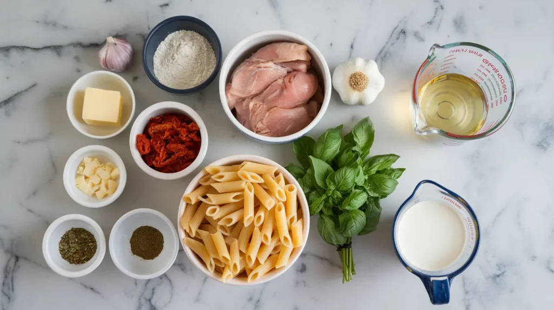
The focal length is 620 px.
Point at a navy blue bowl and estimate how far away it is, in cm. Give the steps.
Pixel: (172, 28)
Endpoints: (142, 55), (218, 40)
Size in pixels = sqrt((218 - 142)**2 + (55 - 40)**2) = 77 px
Real size ~ 10.1 cm
Distance from the camera = focal length * real size / size in pixels = 620 * 10.1 / 77 = 81.3 cm
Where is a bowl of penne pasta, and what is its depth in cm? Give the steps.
Pixel: (244, 220)
Endpoints: (183, 245), (303, 194)
Size in pixels = sqrt((303 - 183)**2 + (245 - 194)**2) = 130 px
Real size ~ 15.4 cm
Distance from the camera = focal length * real size / size in pixels = 620 * 15.4 / 130 = 73.4 cm
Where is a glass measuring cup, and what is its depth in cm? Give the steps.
Pixel: (467, 254)
Endpoints: (436, 183), (443, 303)
Size in pixels = sqrt((443 - 436)**2 + (303 - 183)**2) = 120 px
Real size ~ 15.2 cm
Distance from the camera = focal length * real size / size in pixels = 620 * 15.2 / 120 = 78.5 cm
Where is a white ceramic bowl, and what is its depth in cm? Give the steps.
Pixel: (289, 181)
Endpoints: (209, 276), (281, 166)
Size in pixels = sqrt((281 - 209)**2 + (276 - 166)**2) = 131 px
Real size ~ 15.6 cm
Distance from the camera = focal length * real size / size in pixels = 620 * 15.6 / 131 = 73.8 cm
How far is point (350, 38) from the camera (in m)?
0.857
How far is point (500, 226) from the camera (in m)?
0.849
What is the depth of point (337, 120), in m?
0.845
